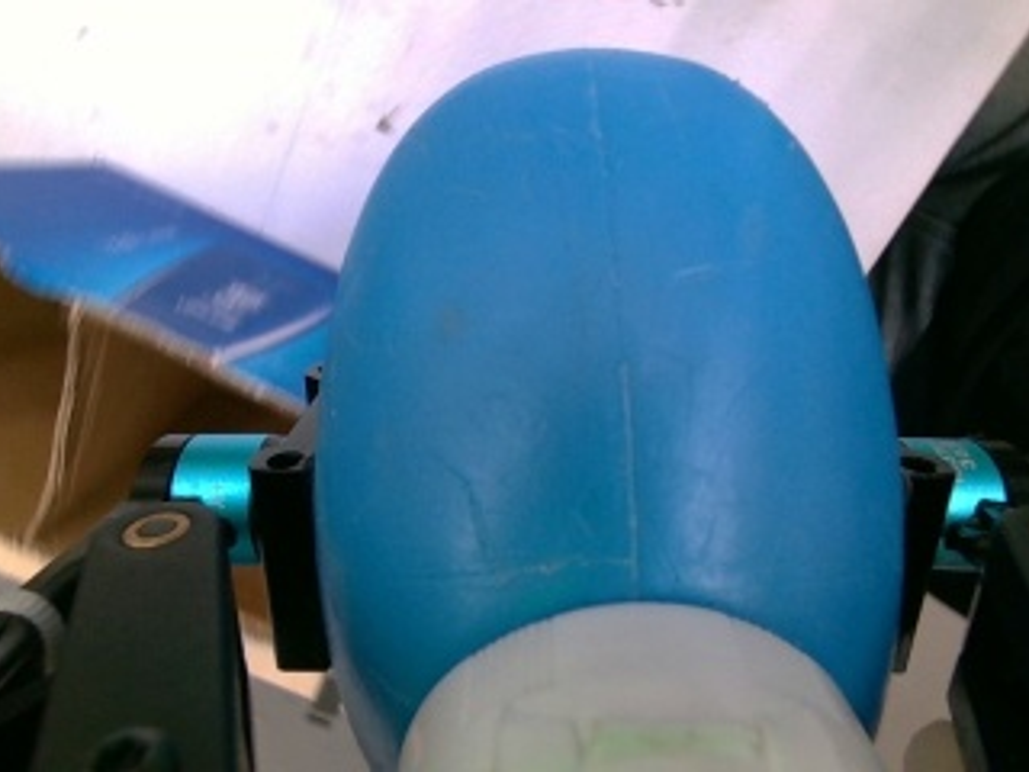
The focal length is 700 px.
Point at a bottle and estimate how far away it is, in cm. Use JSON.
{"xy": [606, 371], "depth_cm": 6.9}
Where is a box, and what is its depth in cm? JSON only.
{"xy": [20, 339], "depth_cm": 35.4}
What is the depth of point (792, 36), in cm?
33.0
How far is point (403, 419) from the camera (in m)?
0.07
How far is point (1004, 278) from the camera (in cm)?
42.8
